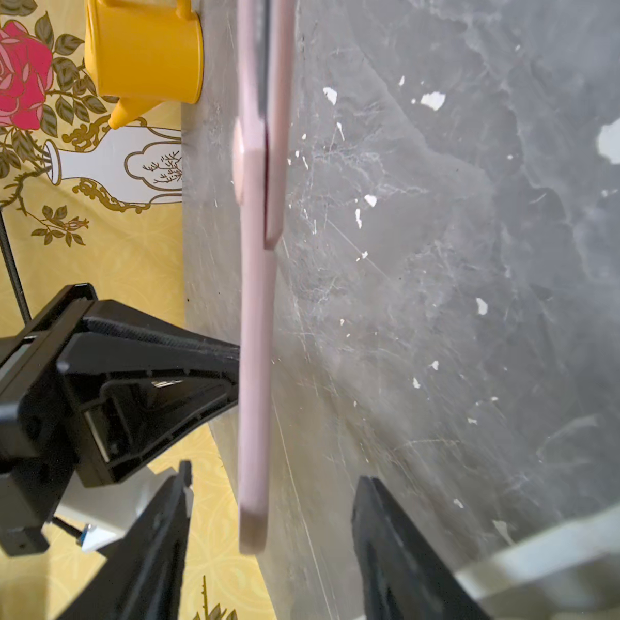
How far in the gripper's pointing direction does the scissors lie beyond the fingertips? Measure in centimetres. Reply in plain English.
Depth-wise, along the approach, the scissors lies in front of the fingers by 1.2 cm.
As the gripper's camera sees it, which way, up or down, to aim at the scissors? Reply in plain English.
In the wrist camera image, pointing straight at the scissors requires the gripper to move up.
